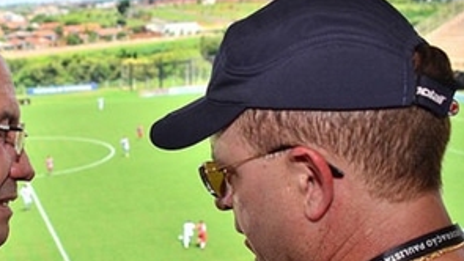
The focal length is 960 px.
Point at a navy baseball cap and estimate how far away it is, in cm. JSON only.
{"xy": [310, 63], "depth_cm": 78.7}
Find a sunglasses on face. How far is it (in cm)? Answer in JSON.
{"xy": [225, 172], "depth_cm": 86.2}
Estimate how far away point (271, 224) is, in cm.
83.7
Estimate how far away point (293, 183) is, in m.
0.810
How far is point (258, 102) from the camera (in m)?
0.806
